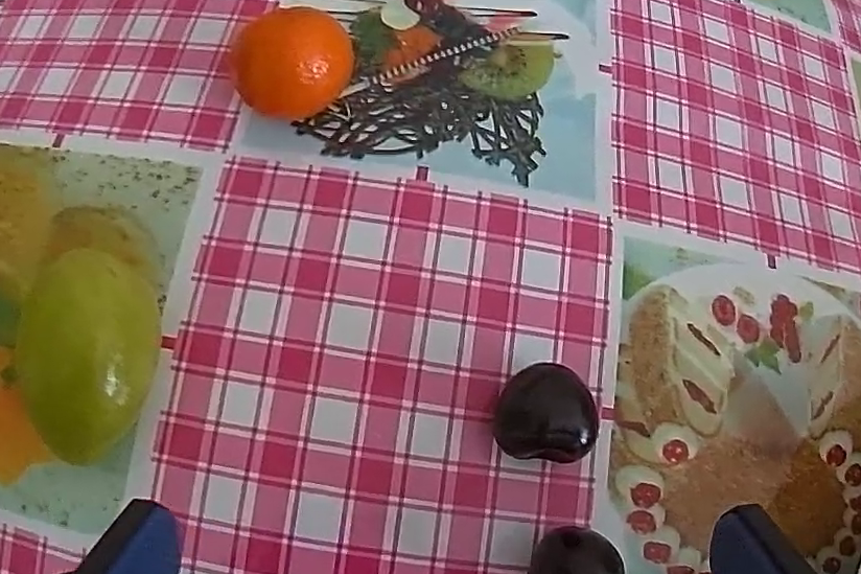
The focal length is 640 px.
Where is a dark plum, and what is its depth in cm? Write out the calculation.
Pixel: (547, 409)
Opposite edges: (493, 412), (598, 412)
Span in the image = 598 − 493 = 105 px
Physical span ≈ 2.7 cm
Depth = focal length × physical span ÷ span in the image = 640 × 2.7 ÷ 105 = 16.5 cm
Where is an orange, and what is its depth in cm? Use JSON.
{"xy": [292, 60], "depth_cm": 16.8}
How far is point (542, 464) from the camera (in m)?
0.17
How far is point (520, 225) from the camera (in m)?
0.19
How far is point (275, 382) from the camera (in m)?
0.17
